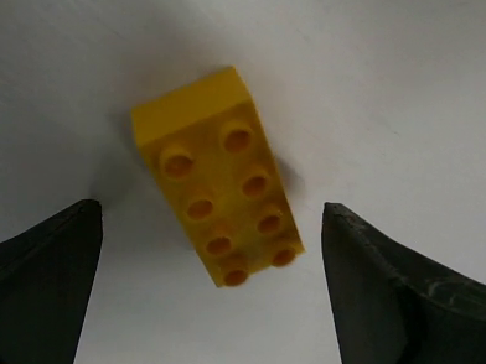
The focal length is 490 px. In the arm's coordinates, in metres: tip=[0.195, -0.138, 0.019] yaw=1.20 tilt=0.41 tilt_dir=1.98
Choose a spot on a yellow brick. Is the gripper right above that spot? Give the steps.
Yellow brick: at (217, 176)
Spot straight below the gripper: (208, 212)
Error right in the image ≈ 0.001 m
Error up in the image ≈ 0.020 m
Image right, in the arm's axes = (cos(yaw), sin(yaw)) = (cos(1.20), sin(1.20)) = (0.362, 0.932)
Image up, in the arm's axes = (-sin(yaw), cos(yaw)) = (-0.932, 0.362)
Move = error right * image right + error up * image up = 0.001 * (0.362, 0.932) + 0.020 * (-0.932, 0.362) = (-0.018, 0.008) m
Goal = tip + move = (0.195, -0.138) + (-0.018, 0.008) = (0.177, -0.130) m
Distance to move = sqrt((-0.018)^2 + 0.008^2) = 0.01970 m
Lined up (within 0.02 m)? 0.01970 < 0.02, so yes
